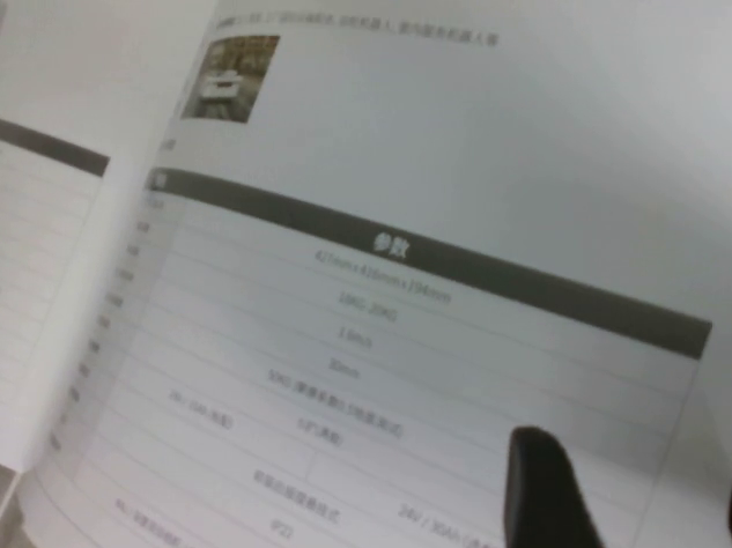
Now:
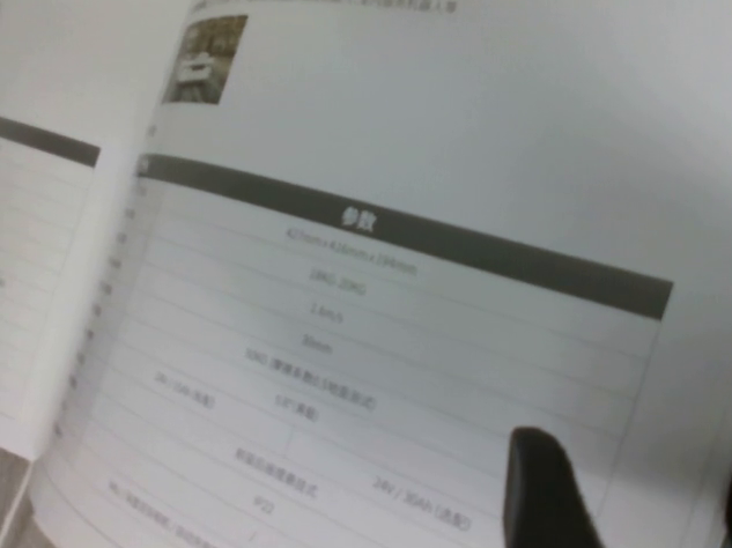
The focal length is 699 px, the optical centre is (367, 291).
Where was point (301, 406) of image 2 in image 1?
[325, 430]
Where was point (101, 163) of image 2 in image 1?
[110, 173]
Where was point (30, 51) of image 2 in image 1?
[41, 56]
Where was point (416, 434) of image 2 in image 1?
[446, 462]
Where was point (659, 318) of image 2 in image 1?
[698, 357]
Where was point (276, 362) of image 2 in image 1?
[301, 385]
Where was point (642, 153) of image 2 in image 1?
[680, 197]
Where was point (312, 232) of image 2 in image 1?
[342, 256]
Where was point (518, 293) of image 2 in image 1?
[554, 326]
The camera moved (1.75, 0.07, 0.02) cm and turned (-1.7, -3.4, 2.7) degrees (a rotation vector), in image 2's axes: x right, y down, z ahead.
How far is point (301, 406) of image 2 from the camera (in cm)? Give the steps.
In image 1: (325, 430)
Lens distortion: small
Without the rotation = (325, 430) rotated by (1.7, 3.4, -2.7) degrees = (373, 409)
Disparity in x = 373 - 301 = 72 px
Pixels from centre = 373 - 367 = 6 px
Depth = (focal length * move right - pixels from centre * move ahead) / disparity = (699 * 1.75 - 6 * 0.02) / 72 = (1223.25 - 0.12) / 72 = 1223.13 / 72 = 17.0 cm
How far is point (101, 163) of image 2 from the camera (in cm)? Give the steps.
In image 1: (110, 173)
Lens distortion: small
Without the rotation = (110, 173) rotated by (1.7, 3.4, -2.7) degrees = (149, 165)
Disparity in x = 149 - 101 = 48 px
Pixels from centre = 149 - 367 = -218 px
Depth = (focal length * move right - pixels from centre * move ahead) / disparity = (699 * 1.75 - (-218) * 0.02) / 48 = (1223.25 - (-4.36)) / 48 = 1227.61 / 48 = 25.6 cm
